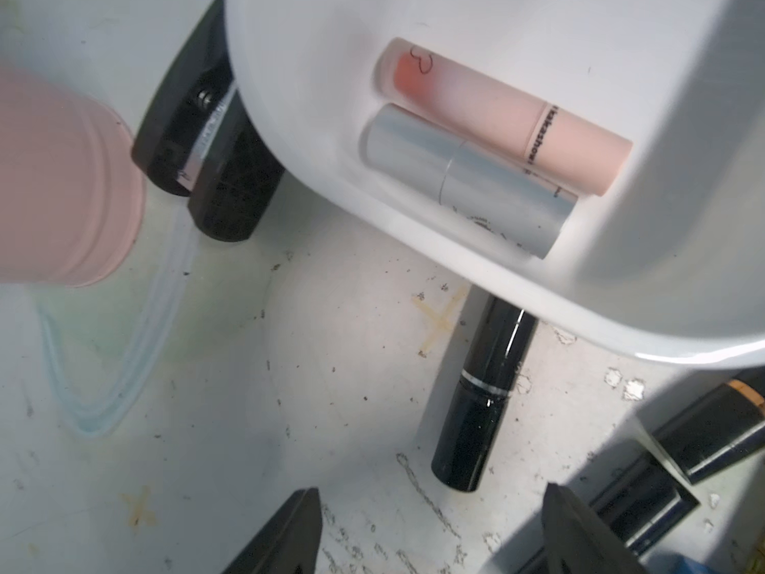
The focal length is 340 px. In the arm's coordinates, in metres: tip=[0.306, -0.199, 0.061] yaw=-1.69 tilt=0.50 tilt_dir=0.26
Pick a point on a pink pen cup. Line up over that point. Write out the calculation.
Pink pen cup: pixel (47, 182)
Where the gripper would land: (450, 439)
Gap right in the picture ~ -0.151 m
Gap up in the picture ~ 0.093 m
Picture right, in the arm's axes = (cos(yaw), sin(yaw)) = (cos(-1.69), sin(-1.69)) = (-0.119, -0.993)
Picture up, in the arm's axes = (-sin(yaw), cos(yaw)) = (0.993, -0.119)
Move = gap right * picture right + gap up * picture up = -0.151 * (-0.119, -0.993) + 0.093 * (0.993, -0.119) = (0.110, 0.139) m
Target = tip + move = (0.306, -0.199) + (0.110, 0.139) = (0.416, -0.060) m
Distance to move = sqrt(0.110**2 + 0.139**2) = 0.177 m
Lined up before moving (within 0.02 m)? 0.177 >= 0.02, so no
